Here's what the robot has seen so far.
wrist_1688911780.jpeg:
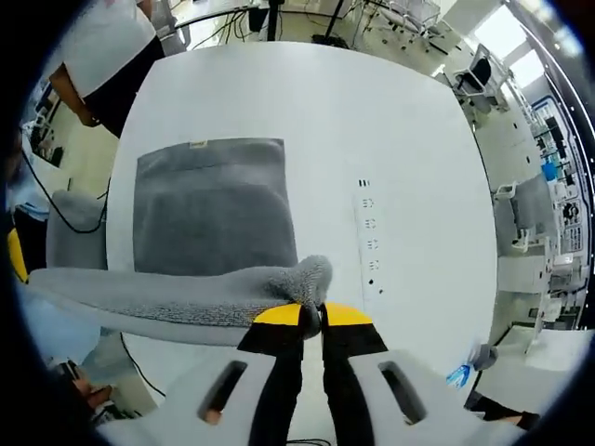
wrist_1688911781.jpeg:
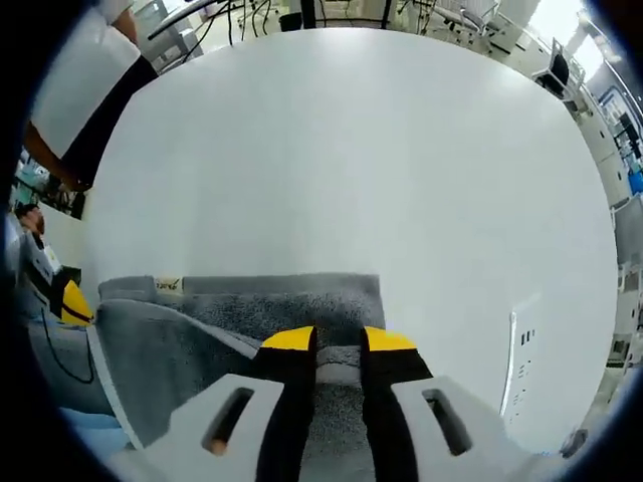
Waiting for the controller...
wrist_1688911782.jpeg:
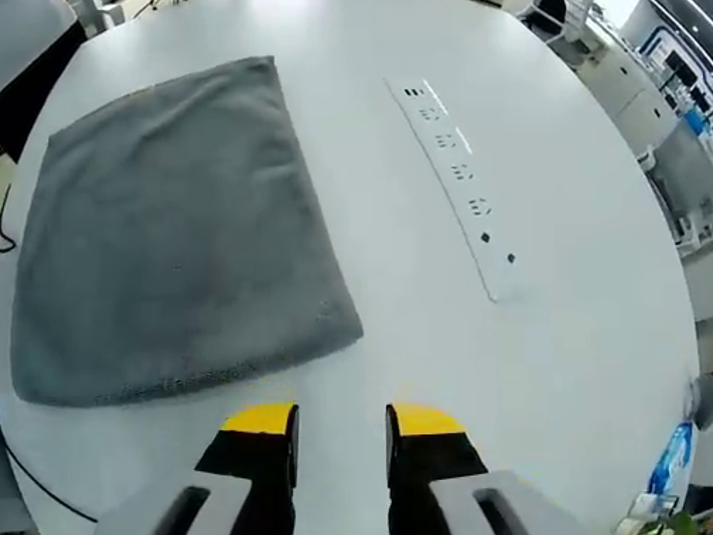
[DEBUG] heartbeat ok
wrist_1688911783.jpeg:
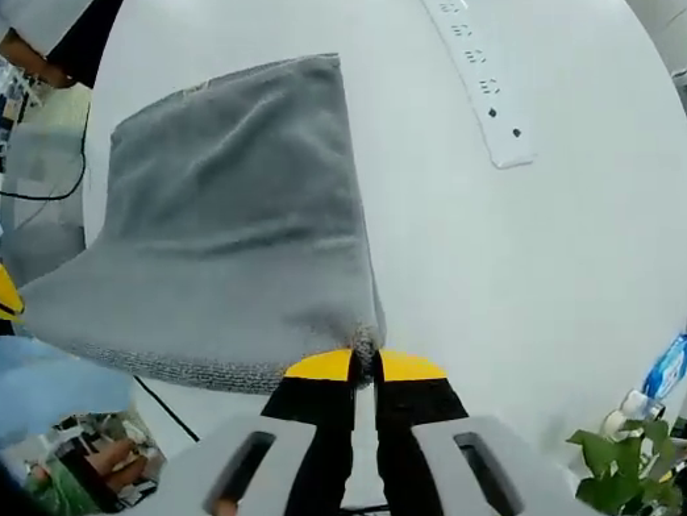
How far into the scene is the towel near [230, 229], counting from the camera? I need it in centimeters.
25.7 cm
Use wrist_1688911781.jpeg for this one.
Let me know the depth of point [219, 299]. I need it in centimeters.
14.1 cm
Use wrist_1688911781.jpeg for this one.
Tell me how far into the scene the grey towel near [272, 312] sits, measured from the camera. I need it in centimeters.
13.8 cm
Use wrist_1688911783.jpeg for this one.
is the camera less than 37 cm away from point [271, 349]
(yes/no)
yes
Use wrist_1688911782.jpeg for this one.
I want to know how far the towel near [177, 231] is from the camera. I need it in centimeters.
21.4 cm
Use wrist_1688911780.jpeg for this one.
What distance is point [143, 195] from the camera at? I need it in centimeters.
30.2 cm
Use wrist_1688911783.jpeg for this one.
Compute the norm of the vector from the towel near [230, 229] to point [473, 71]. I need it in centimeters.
30.8 cm
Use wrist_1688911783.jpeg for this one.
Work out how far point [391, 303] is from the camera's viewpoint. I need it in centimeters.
25.9 cm
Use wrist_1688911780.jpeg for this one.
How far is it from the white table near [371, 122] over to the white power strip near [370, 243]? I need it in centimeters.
29.2 cm
